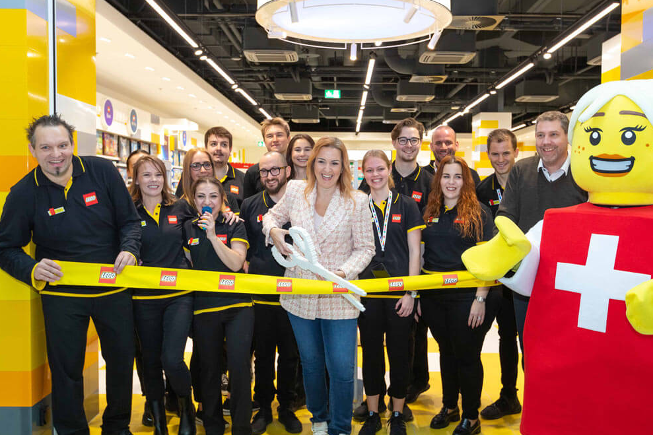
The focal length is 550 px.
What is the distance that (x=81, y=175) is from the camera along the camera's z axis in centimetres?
289

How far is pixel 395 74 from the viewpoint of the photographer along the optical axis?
706 inches

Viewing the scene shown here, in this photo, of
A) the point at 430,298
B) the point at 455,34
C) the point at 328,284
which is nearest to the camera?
the point at 328,284

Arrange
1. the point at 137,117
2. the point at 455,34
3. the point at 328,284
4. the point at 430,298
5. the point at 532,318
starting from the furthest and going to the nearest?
1. the point at 137,117
2. the point at 455,34
3. the point at 430,298
4. the point at 328,284
5. the point at 532,318

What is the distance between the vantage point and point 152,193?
3256mm

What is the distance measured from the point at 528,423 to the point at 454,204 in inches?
58.5

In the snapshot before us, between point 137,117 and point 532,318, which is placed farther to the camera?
point 137,117

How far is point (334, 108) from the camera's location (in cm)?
2481

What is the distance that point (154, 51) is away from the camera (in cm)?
936

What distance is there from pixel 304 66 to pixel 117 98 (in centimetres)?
537

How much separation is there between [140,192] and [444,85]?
18636 mm

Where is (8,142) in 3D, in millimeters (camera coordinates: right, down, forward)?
(-1640, -389, 2936)

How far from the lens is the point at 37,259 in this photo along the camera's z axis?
2959 mm

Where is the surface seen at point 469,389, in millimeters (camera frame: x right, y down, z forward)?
(835, 1008, 3195)

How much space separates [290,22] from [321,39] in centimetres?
24

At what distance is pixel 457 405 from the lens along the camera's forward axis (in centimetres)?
358

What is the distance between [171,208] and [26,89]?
3.09ft

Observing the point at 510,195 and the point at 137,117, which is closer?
the point at 510,195

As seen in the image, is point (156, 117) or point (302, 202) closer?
point (302, 202)

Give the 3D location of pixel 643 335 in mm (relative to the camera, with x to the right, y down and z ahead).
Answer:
(1008, 376, 1716)

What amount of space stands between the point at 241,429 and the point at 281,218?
1.22 meters

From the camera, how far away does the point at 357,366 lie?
4597mm

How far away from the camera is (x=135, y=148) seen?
1187 cm
